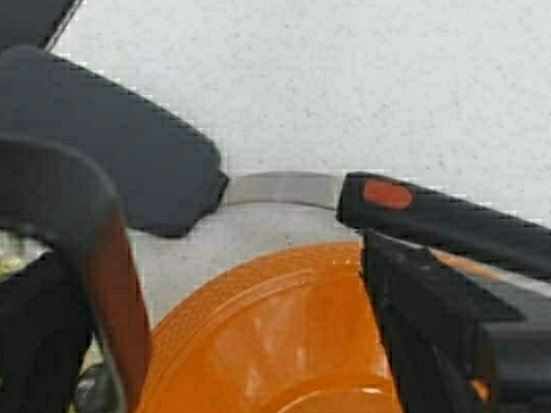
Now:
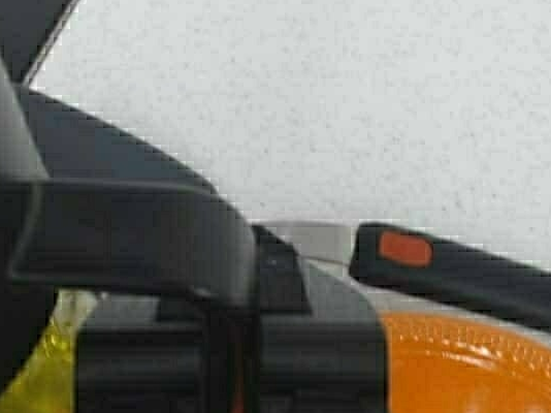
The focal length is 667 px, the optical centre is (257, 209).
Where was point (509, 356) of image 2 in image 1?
hidden
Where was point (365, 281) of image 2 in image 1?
[349, 223]
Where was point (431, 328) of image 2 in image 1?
moved
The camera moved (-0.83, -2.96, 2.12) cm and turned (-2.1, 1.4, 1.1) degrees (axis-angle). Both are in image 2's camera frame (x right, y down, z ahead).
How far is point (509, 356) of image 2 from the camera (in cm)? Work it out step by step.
In image 1: hidden, so can't triangulate
Estimated depth ≈ 20.4 cm
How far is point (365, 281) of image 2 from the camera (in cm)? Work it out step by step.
In image 1: (349, 223)
Lens distortion: small
With the camera's turn undone = (349, 223) rotated by (2.1, -1.4, -1.1) degrees = (332, 197)
Disparity in y = 197 − 281 = -84 px
Pixels from centre = 197 − 209 = -12 px
Depth = (focal length × move down − pixels from centre × move ahead) ÷ disparity = (667 × (-2.96) − (-12) × 2.12) ÷ (-84) = (-1974.32 − (-25.44)) ÷ (-84) = -1948.88 ÷ (-84) = 23.2 cm
